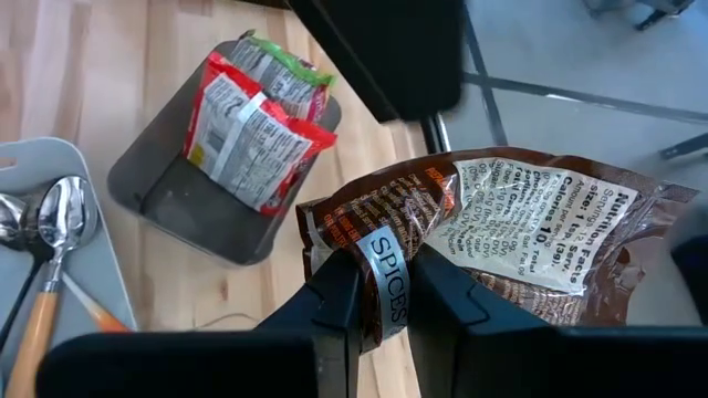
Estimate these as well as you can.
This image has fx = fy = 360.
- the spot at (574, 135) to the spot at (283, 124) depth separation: 1.8 m
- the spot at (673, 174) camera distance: 2.4 m
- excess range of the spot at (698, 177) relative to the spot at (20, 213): 2.2 m
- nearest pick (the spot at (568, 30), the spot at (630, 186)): the spot at (630, 186)
